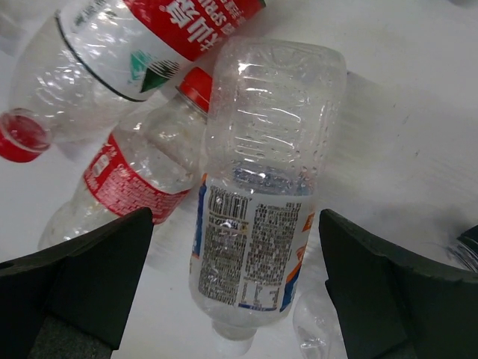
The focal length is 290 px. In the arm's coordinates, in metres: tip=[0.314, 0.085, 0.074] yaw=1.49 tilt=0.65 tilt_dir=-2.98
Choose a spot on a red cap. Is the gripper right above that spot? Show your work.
Red cap: pixel (24, 140)
Spot straight below the gripper: (234, 215)
Offset right in the image ≈ -0.143 m
Offset up in the image ≈ 0.033 m
Image right, in the arm's axes = (cos(yaw), sin(yaw)) = (cos(1.49), sin(1.49)) = (0.081, 0.997)
Image up, in the arm's axes = (-sin(yaw), cos(yaw)) = (-0.997, 0.081)
Move = offset right × image right + offset up × image up = -0.143 × (0.081, 0.997) + 0.033 × (-0.997, 0.081) = (-0.044, -0.140) m
New position = tip + move = (0.314, 0.085) + (-0.044, -0.140) = (0.270, -0.055) m
Length of the move = √((-0.044)² + (-0.140)²) = 0.147 m
Lined up (within 0.02 m)? 0.147 ≥ 0.02, so no
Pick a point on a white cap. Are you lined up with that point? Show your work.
White cap: pixel (237, 345)
Spot straight below the gripper: (234, 215)
Offset right in the image ≈ -0.003 m
Offset up in the image ≈ -0.100 m
Image right, in the arm's axes = (cos(yaw), sin(yaw)) = (cos(1.49), sin(1.49)) = (0.081, 0.997)
Image up, in the arm's axes = (-sin(yaw), cos(yaw)) = (-0.997, 0.081)
Move = offset right × image right + offset up × image up = -0.003 × (0.081, 0.997) + (-0.100) × (-0.997, 0.081) = (0.099, -0.011) m
New position = tip + move = (0.314, 0.085) + (0.099, -0.011) = (0.413, 0.074) m
Length of the move = √(0.099² + (-0.011)²) = 0.100 m
Lined up (within 0.02 m)? 0.100 ≥ 0.02, so no
